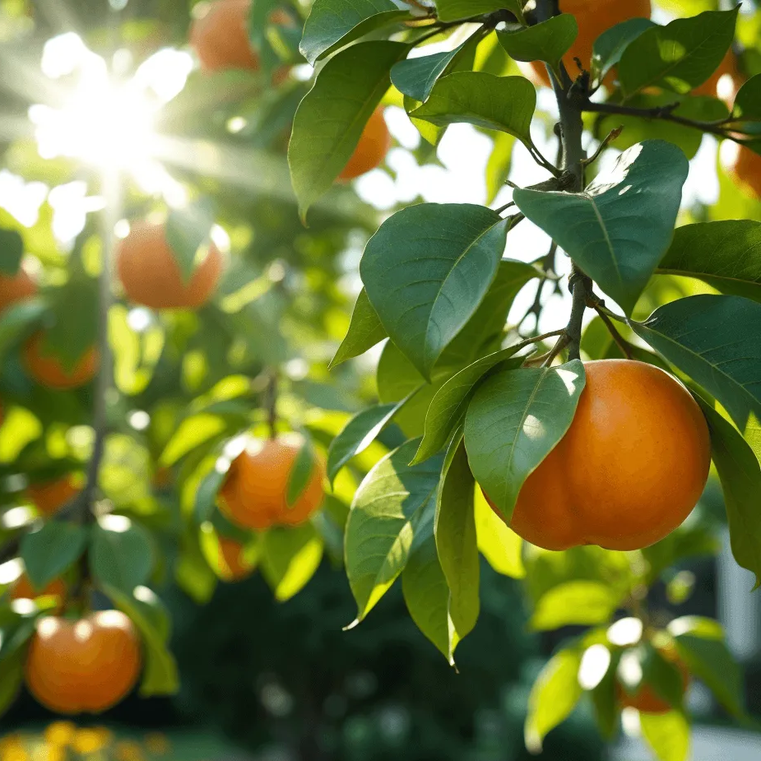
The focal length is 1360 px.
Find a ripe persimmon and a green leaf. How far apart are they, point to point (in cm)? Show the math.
Ripe persimmon: pixel (619, 464), depth ~ 44.5 cm
Green leaf: pixel (458, 538), depth ~ 48.2 cm
Difference across the image ~ 5.6 cm
Depth difference = 48.2 - 44.5 = 3.7 cm
Total distance = sqrt(difference across the image**2 + depth difference**2) = sqrt(5.6**2 + 3.7**2) = 6.7 cm
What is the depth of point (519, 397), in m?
0.440
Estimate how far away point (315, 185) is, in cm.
56.9
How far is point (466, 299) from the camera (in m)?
0.445
